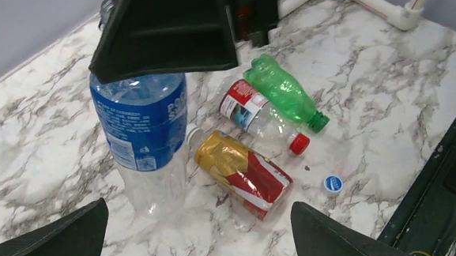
Would the round blue-white cap at pixel [333, 184] remain out of reach after the fingertips travel 25 cm straight toward it?
a: No
b: Yes
b
Would the bottle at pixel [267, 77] be too far away for the gripper fingertips to reach if they can move at most 90 cm in a straight line?
a: No
b: Yes
a
